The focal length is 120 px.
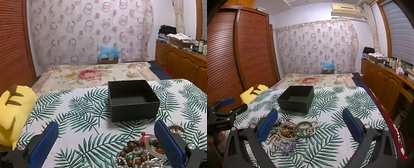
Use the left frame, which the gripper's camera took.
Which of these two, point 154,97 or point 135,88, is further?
point 135,88

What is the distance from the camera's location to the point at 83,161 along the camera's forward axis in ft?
0.664

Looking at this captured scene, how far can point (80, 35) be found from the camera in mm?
1986

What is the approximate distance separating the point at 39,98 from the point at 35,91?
555 mm

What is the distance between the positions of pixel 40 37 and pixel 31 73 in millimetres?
1098

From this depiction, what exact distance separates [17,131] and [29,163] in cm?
54.0

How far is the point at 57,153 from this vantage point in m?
0.217

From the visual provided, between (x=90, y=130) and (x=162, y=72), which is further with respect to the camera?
(x=162, y=72)

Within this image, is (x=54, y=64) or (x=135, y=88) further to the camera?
(x=54, y=64)

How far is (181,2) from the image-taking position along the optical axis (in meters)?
1.451

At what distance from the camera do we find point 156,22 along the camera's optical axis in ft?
6.445

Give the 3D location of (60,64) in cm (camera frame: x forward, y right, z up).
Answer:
(216.9, -83.1, 37.5)

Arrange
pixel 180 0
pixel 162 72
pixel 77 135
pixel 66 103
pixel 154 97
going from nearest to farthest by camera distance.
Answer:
1. pixel 77 135
2. pixel 154 97
3. pixel 66 103
4. pixel 162 72
5. pixel 180 0

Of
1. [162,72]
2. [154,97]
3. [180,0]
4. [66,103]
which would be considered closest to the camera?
[154,97]

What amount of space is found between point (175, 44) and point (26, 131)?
2.057m

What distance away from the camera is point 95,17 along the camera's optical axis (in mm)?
1880

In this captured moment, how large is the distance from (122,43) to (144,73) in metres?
1.062

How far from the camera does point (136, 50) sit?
2175mm

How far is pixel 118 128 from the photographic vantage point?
281mm

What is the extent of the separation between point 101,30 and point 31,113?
6.527 feet

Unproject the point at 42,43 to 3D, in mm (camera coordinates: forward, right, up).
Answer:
(1940, -1147, 766)

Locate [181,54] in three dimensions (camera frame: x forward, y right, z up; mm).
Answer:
(1460, 1159, 453)

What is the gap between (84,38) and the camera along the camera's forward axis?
201.9 centimetres
